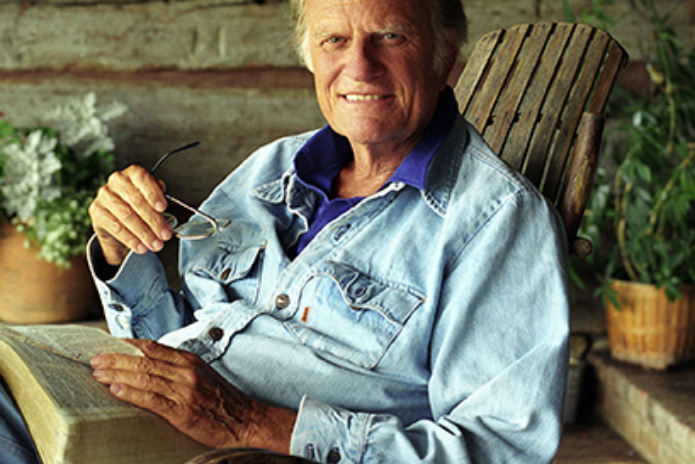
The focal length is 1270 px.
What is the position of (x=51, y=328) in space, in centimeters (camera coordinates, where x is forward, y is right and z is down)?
(191, -45, 15)

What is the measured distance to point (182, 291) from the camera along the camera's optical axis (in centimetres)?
225

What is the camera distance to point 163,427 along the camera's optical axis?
1664mm

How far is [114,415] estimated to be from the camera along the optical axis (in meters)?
1.59

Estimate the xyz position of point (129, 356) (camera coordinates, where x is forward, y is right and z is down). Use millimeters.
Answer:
(1691, -293, 167)

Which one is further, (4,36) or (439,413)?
(4,36)

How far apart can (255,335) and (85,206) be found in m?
2.47

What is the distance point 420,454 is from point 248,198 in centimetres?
68

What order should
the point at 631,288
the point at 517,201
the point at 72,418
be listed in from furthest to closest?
the point at 631,288 > the point at 517,201 > the point at 72,418

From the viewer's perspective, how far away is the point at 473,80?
263cm

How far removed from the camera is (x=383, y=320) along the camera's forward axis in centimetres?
188

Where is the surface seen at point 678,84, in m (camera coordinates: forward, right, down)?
(4.34, 1.10, -0.49)

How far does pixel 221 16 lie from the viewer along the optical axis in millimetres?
4600

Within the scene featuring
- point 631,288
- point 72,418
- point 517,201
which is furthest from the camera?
point 631,288

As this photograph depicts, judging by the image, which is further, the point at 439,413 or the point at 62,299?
the point at 62,299

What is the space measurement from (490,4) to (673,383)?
4.88ft

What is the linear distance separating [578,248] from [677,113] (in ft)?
7.99

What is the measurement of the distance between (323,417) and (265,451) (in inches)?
6.6

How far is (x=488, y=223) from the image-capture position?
1854 mm

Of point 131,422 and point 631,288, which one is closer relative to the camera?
point 131,422

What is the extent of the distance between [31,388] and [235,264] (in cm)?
57

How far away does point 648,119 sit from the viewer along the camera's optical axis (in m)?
4.27

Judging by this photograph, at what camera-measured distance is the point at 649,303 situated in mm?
4258
